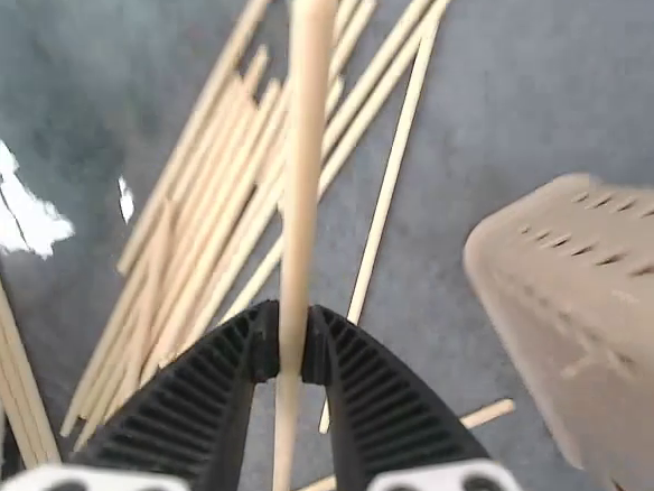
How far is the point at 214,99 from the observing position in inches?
9.12

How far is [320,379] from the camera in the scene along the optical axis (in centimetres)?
12.0

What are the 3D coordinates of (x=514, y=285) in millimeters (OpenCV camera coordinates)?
(71, 15, 192)

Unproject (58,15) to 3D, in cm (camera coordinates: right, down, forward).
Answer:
(-11.9, -10.2, 22.3)

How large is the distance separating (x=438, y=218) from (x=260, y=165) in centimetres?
8.9

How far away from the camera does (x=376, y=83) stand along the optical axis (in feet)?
0.758

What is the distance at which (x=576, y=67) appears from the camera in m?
0.231

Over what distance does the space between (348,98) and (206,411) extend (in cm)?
17.3

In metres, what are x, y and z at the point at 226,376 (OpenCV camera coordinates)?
(-0.020, 0.027, 0.103)

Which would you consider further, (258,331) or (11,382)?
(11,382)

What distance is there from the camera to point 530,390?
0.259 meters

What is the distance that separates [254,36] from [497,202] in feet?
0.450

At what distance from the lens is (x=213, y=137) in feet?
0.771

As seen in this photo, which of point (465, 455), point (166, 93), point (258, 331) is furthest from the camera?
point (166, 93)

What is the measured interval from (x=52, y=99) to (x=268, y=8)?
107 millimetres

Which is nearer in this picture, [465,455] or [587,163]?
[465,455]

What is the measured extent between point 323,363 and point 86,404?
188 mm

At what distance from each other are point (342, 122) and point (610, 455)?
0.172 metres

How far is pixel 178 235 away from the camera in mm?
243

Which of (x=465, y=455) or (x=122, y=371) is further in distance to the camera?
(x=122, y=371)

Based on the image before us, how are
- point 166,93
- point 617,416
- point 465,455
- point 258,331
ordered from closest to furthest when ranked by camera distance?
point 465,455
point 258,331
point 617,416
point 166,93

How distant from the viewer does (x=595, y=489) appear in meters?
0.268

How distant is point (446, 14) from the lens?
0.226 meters
